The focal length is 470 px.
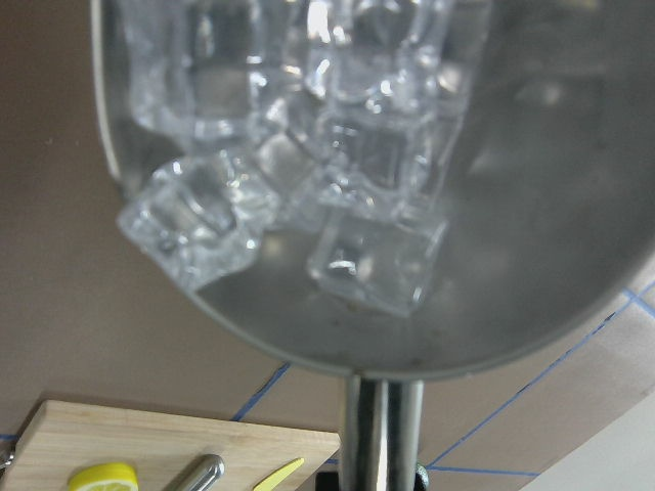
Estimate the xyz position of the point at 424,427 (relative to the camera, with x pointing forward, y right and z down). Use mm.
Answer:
(649, 131, 251)

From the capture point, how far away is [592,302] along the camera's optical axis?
16.2 cm

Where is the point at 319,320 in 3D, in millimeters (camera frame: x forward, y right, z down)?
(114, -2, 18)

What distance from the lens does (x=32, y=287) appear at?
31.2 centimetres

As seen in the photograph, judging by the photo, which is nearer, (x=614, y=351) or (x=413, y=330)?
(x=413, y=330)

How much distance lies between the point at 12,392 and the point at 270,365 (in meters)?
0.21

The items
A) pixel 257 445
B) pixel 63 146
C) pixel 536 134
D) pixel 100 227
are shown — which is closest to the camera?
pixel 536 134

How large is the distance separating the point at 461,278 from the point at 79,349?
31.9cm

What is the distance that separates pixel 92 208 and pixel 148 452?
264 mm

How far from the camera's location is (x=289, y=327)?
0.380 ft

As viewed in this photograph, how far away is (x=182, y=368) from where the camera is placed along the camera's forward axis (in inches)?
16.11

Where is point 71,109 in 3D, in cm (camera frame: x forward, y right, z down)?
(25.3, -13.8, -7.2)

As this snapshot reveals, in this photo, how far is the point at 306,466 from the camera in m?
0.56

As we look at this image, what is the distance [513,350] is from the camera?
0.16 metres

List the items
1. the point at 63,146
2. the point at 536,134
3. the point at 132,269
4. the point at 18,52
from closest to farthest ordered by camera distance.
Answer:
1. the point at 536,134
2. the point at 18,52
3. the point at 63,146
4. the point at 132,269

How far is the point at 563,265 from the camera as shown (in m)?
0.14

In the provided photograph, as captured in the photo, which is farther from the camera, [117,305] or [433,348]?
[117,305]

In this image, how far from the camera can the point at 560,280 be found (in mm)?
146

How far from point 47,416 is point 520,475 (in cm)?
90.5

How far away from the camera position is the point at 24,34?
22.5 centimetres

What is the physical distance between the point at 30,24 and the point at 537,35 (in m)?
0.22

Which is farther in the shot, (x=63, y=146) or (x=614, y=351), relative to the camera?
(x=614, y=351)

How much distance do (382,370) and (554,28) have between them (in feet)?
0.37
